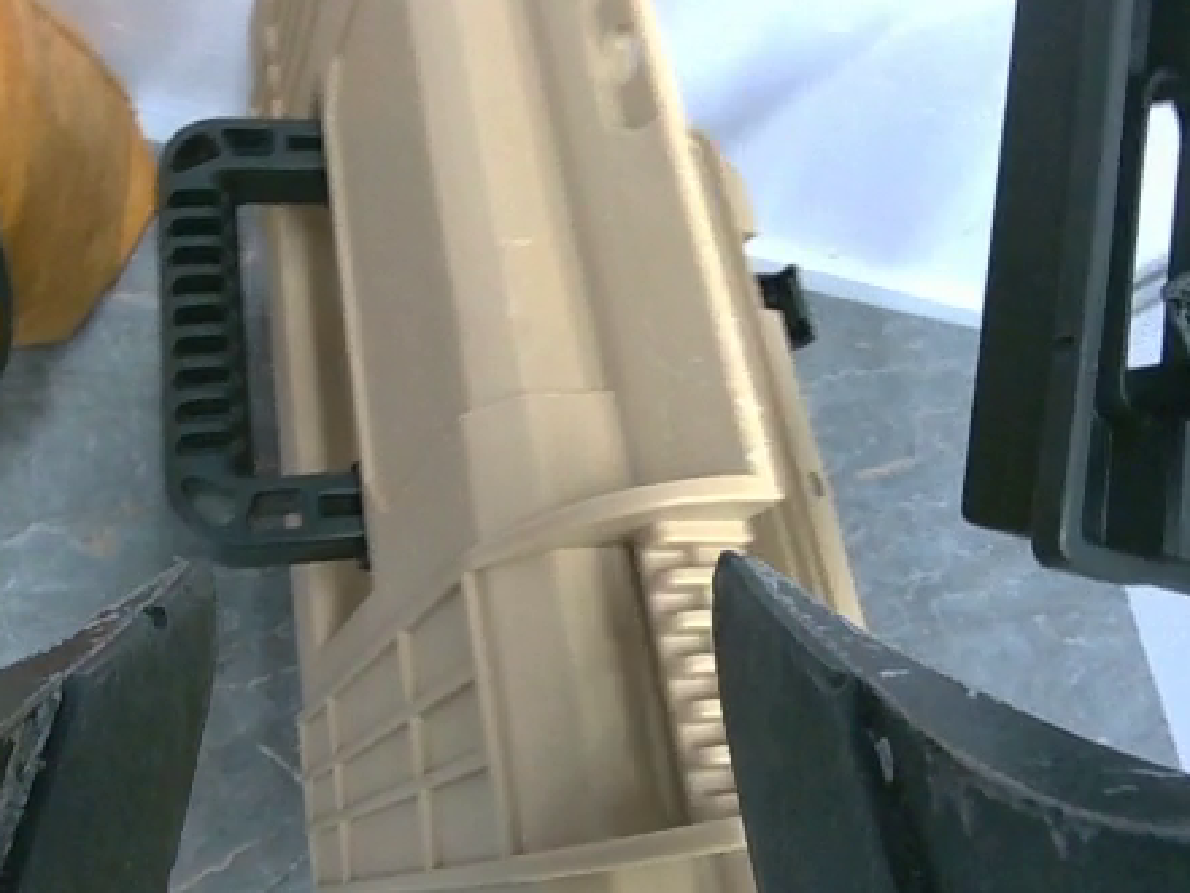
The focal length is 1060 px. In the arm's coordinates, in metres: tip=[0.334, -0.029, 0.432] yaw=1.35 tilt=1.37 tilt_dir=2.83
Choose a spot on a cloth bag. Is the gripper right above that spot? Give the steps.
Cloth bag: pixel (20, 227)
Where the gripper would land: (101, 871)
Error right in the image ~ -0.083 m
Error up in the image ~ 0.212 m
Image right, in the arm's axes = (cos(yaw), sin(yaw)) = (cos(1.35), sin(1.35)) = (0.219, 0.976)
Image up, in the arm's axes = (-sin(yaw), cos(yaw)) = (-0.976, 0.219)
Move = error right * image right + error up * image up = -0.083 * (0.219, 0.976) + 0.212 * (-0.976, 0.219) = (-0.225, -0.035) m
New position = tip + move = (0.334, -0.029) + (-0.225, -0.035) = (0.109, -0.064) m
Length of the move = sqrt((-0.225)**2 + (-0.035)**2) = 0.228 m
Lined up (within 0.02 m)? 0.228 >= 0.02, so no
